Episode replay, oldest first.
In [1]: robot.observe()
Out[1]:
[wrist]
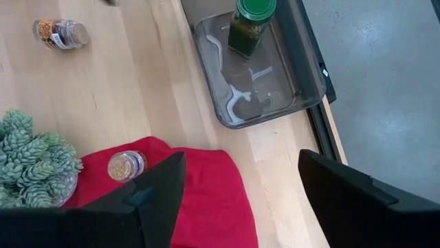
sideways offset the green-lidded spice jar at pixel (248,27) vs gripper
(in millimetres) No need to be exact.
25 mm to the right
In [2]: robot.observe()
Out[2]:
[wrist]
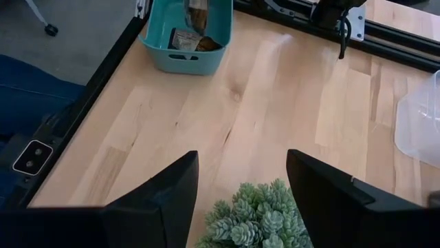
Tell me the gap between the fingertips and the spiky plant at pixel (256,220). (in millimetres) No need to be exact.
~140 mm
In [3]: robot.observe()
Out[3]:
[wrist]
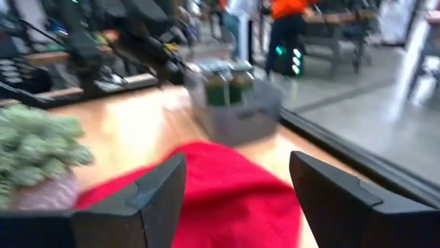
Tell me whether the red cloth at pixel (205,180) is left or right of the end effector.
left
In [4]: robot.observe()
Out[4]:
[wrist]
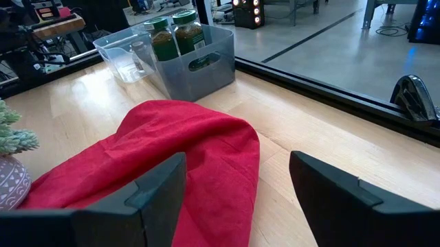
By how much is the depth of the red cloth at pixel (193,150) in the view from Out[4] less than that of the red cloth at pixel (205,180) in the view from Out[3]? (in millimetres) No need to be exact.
38 mm
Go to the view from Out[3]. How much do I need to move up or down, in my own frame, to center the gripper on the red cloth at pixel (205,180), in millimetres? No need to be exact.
93 mm down
